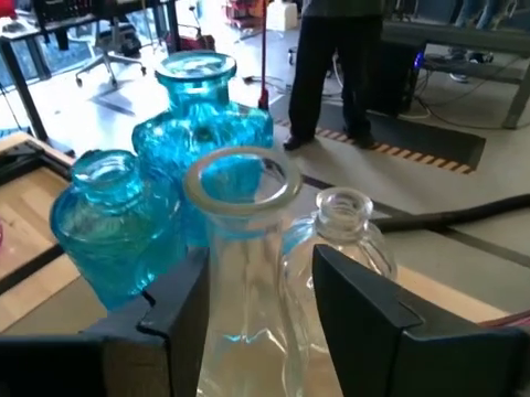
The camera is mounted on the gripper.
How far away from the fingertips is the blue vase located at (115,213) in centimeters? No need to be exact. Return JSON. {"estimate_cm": 9}
